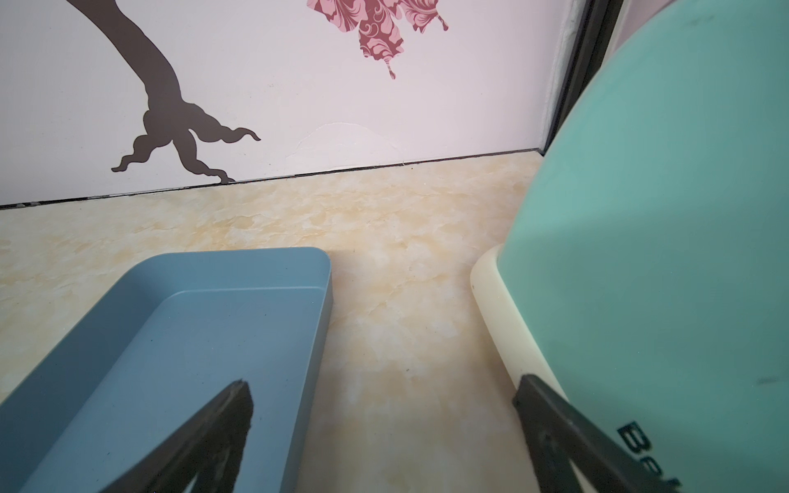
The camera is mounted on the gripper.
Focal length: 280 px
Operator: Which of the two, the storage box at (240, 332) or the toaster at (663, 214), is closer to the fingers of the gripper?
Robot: the toaster
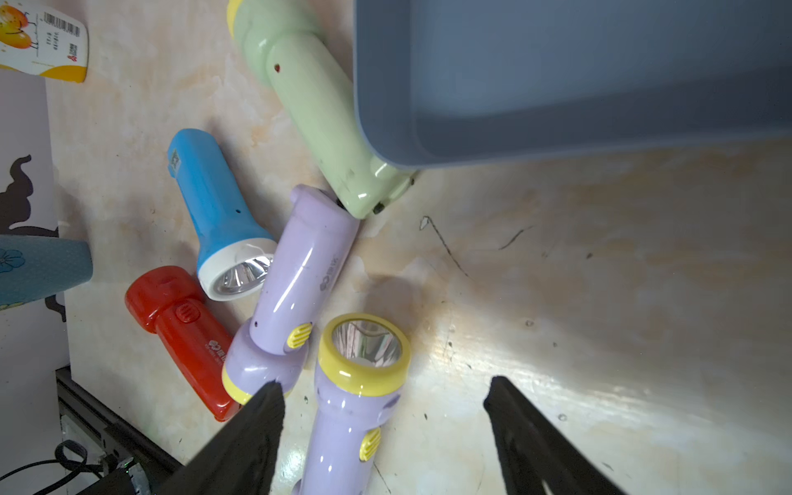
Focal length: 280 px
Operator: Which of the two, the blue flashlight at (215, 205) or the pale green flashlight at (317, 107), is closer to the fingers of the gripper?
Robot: the pale green flashlight
